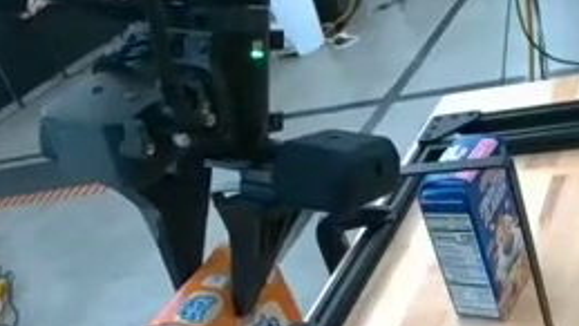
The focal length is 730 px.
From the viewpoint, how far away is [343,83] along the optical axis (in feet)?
12.530

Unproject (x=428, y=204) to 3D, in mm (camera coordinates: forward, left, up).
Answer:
(502, -98, -29)

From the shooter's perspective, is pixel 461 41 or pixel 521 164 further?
pixel 461 41

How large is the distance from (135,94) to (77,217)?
3.317m

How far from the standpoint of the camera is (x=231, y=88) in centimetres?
34.5

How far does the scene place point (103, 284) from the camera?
2.825m

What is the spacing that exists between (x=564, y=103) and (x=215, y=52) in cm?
53.5

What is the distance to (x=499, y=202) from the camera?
511mm

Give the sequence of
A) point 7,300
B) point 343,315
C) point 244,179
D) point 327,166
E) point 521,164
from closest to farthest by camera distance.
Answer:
point 327,166 → point 244,179 → point 343,315 → point 521,164 → point 7,300

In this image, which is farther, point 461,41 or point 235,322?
point 461,41

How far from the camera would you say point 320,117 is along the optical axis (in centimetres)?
352.7

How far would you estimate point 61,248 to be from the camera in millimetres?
3255

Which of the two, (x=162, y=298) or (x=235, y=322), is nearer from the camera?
(x=235, y=322)

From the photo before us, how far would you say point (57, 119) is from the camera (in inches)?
12.85

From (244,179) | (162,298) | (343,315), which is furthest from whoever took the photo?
(162,298)

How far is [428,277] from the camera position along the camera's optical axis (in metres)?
0.607

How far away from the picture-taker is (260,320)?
1.281 ft

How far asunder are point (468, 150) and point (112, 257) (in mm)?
2639

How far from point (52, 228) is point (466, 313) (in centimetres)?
320.8

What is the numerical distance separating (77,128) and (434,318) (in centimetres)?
34.0

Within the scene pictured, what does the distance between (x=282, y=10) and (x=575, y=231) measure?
13.059 feet

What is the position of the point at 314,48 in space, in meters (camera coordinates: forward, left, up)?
(4.535, -0.167, 0.697)

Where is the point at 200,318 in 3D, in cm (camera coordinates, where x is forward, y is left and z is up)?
(36.7, 4.4, -7.8)
